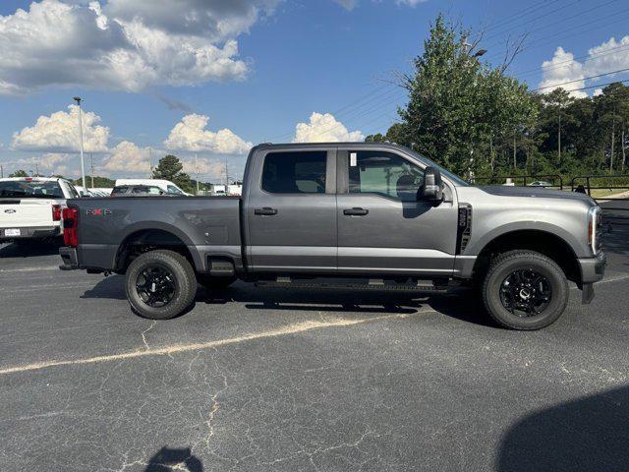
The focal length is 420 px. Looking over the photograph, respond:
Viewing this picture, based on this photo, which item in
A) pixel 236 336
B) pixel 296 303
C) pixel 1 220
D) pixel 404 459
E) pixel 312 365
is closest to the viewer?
pixel 404 459

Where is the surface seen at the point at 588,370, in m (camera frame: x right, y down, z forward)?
(2.33, 1.14, 3.55)

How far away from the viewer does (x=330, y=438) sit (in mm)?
2684

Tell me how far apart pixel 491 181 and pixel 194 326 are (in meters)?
21.7

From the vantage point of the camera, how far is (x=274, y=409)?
302cm

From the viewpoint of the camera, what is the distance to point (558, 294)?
14.3ft

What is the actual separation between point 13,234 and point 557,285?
10.4 metres

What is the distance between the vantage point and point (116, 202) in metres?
5.07

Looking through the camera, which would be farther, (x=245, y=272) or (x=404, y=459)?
(x=245, y=272)

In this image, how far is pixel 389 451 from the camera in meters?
2.54

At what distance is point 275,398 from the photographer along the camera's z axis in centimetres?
317

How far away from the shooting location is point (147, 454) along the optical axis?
2.54m

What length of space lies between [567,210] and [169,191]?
814 inches

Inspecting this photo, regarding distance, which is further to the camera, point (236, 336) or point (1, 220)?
point (1, 220)

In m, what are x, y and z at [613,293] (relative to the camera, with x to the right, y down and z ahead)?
(4.15, 0.80, 5.79)

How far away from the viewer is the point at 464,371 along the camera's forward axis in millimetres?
3582

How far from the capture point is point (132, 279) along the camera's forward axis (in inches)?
200

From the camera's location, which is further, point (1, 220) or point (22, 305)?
point (1, 220)

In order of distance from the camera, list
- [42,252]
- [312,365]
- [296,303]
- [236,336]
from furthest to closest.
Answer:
[42,252], [296,303], [236,336], [312,365]

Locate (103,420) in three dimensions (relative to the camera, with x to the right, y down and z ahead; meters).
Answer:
(-1.47, 1.28, 2.91)

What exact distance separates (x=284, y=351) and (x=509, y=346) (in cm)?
220

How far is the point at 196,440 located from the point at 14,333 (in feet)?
10.9

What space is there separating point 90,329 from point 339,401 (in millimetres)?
3195
